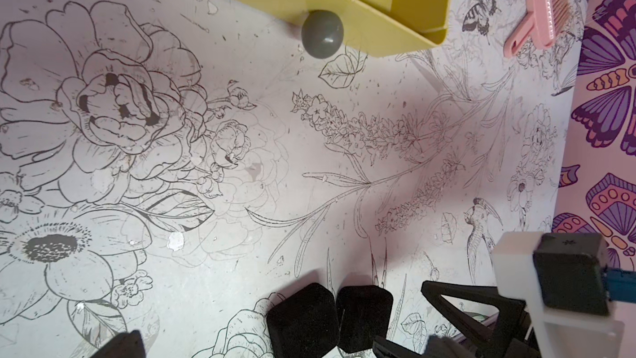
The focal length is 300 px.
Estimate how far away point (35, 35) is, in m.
0.152
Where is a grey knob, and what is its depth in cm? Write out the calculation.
Pixel: (322, 33)
Endpoints: (301, 34), (343, 34)
Apparent span = 343 − 301 = 42 px
Actual span ≈ 2.7 cm
Distance from the camera = focal length × actual span ÷ apparent span = 300 × 2.7 ÷ 42 = 19.3 cm
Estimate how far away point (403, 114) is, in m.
0.307
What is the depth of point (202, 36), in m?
0.195
